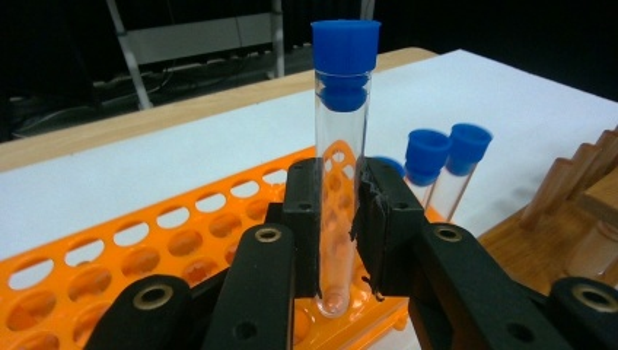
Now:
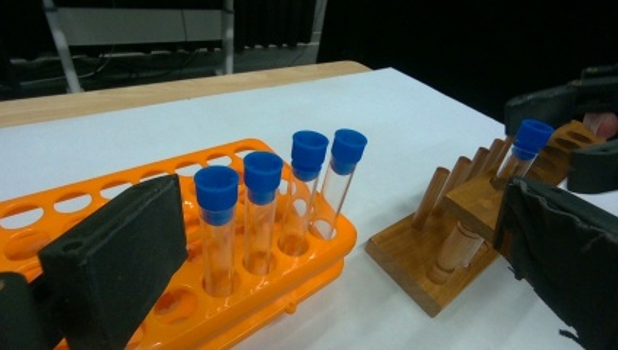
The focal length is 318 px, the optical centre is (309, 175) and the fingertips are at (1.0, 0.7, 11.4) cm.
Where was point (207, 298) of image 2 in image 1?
[320, 317]
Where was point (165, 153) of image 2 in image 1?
[246, 162]
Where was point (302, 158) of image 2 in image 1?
[420, 160]
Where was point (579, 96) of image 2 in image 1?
out of view
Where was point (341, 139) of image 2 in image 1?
[460, 136]
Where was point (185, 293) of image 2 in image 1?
[299, 312]
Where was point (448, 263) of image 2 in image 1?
[583, 271]
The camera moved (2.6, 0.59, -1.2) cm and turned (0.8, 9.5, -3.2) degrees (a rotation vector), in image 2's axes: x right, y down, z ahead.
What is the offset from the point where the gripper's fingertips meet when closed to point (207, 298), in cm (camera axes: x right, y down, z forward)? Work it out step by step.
Match in image 1: (320, 317)
Lens distortion: small
With the camera's turn undone = (320, 317) rotated by (-0.8, -9.5, 3.2) degrees = (259, 323)
Shift in x = 259 − 207 = 52 px
Pixels from centre = 259 − 309 = -50 px
Depth = (focal length × move right − pixels from centre × move ahead) ÷ shift = (318 × 2.6 − (-50) × (-1.2)) ÷ 52 = (826.8 − 60) ÷ 52 = 766.8 ÷ 52 = 14.7 cm
Right of the camera = (x − centre x) × depth ÷ focal length = (207 − 309) × 14.7 ÷ 318 = -4.7 cm
Down from the camera = (y − centre y) × depth ÷ focal length = (298 − 175) × 14.7 ÷ 318 = 5.7 cm
From the fingertips = (right, down, depth) − fingertips = (-4.7, 5.7, 14.7) − (1.0, 0.7, 11.4) = (-5.7, 5.0, 3.3) cm
Would the fingertips close on that exact spot? no
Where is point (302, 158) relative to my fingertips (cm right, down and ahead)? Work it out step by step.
Match in image 1: (420, 160)
Lens distortion: small
With the camera's turn undone = (420, 160) rotated by (-0.8, -9.5, 3.2) degrees = (364, 170)
Shift in x = 364 − 302 = 62 px
Pixels from centre = 364 − 309 = 55 px
Depth = (focal length × move right − pixels from centre × move ahead) ÷ shift = (318 × 2.6 − 55 × (-1.2)) ÷ 62 = (826.8 − (-66)) ÷ 62 = 892.8 ÷ 62 = 14.4 cm
Right of the camera = (x − centre x) × depth ÷ focal length = (302 − 309) × 14.4 ÷ 318 = -0.3 cm
Down from the camera = (y − centre y) × depth ÷ focal length = (158 − 175) × 14.4 ÷ 318 = -0.8 cm
From the fingertips = (right, down, depth) − fingertips = (-0.3, -0.8, 14.4) − (1.0, 0.7, 11.4) = (-1.3, -1.5, 3.0) cm
Would the fingertips close on that exact spot? no
